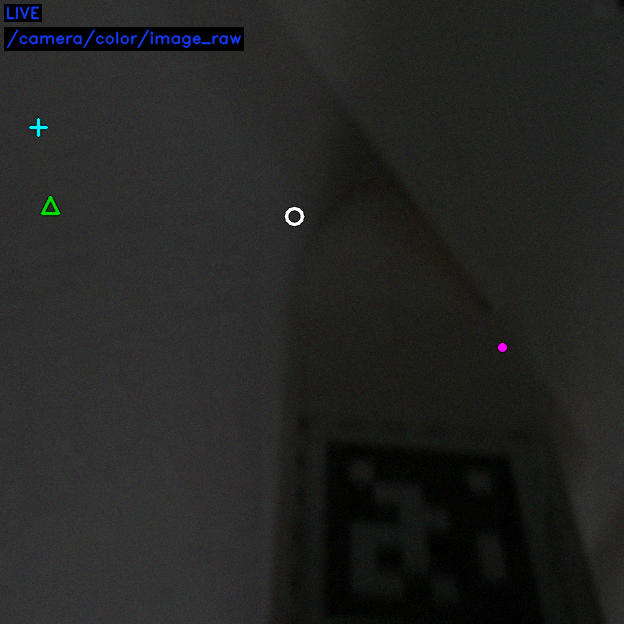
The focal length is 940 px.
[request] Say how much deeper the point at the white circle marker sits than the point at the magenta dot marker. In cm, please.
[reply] 3.1 cm
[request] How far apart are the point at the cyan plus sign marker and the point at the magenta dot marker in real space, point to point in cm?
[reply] 7.3 cm
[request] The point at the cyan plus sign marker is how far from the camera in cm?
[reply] 14.5 cm
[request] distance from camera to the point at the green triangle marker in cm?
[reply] 14.7 cm
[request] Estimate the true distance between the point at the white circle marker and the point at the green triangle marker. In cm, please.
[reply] 3.7 cm
